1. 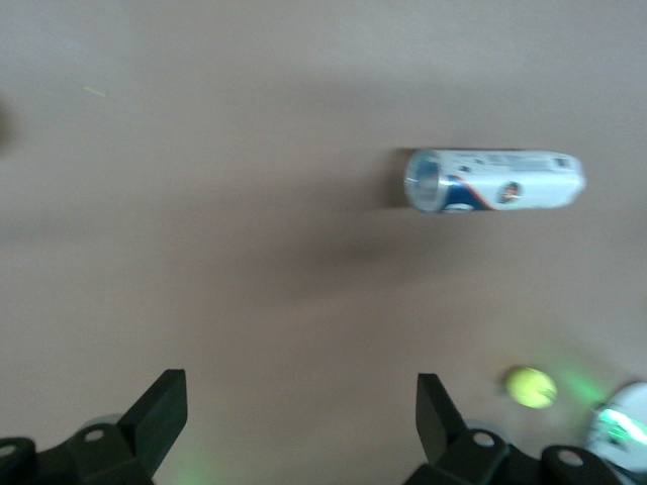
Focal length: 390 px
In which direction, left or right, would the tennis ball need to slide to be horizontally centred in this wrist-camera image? left
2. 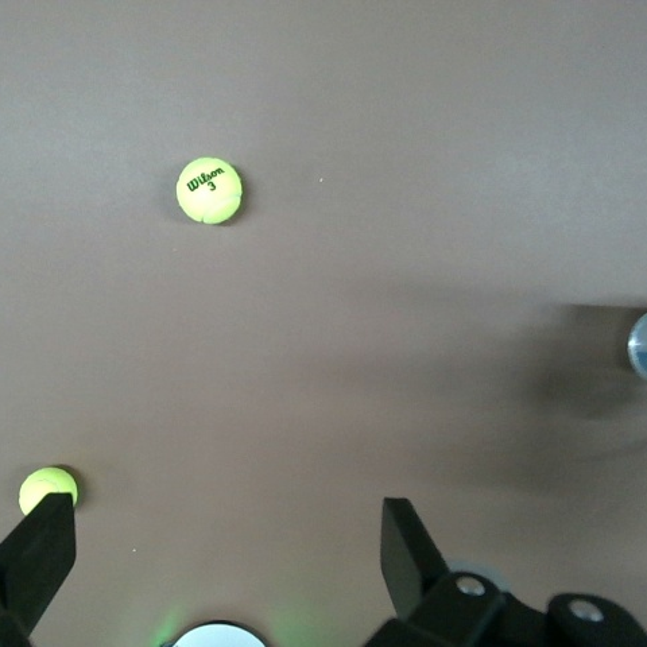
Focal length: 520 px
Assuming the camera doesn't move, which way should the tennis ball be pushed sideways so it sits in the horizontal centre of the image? right
